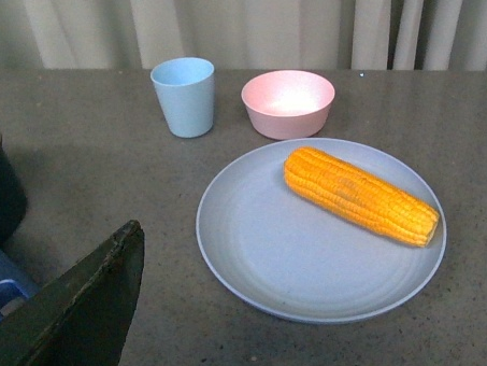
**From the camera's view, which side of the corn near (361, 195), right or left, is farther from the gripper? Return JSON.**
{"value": "right"}

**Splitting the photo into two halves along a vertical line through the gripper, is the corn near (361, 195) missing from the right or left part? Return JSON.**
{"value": "left"}

